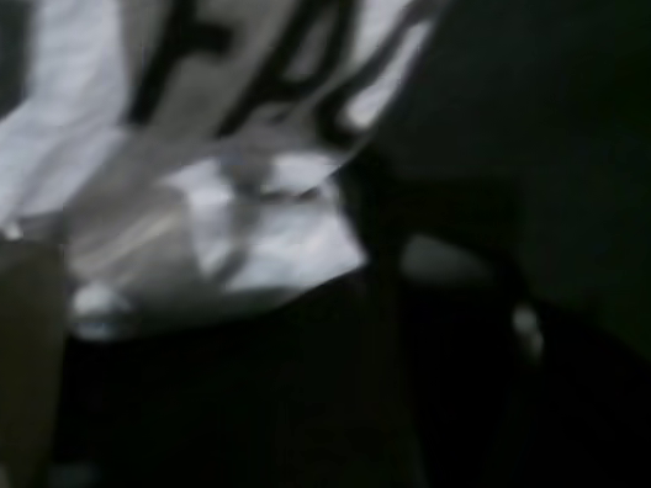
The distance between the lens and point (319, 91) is 14 cm.
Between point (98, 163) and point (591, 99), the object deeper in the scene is point (591, 99).
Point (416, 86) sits 16 cm from the camera.
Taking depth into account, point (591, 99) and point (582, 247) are 4 cm apart.
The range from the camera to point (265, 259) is 14 cm.
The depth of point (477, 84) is 17 cm.
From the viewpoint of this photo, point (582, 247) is 18 cm away.
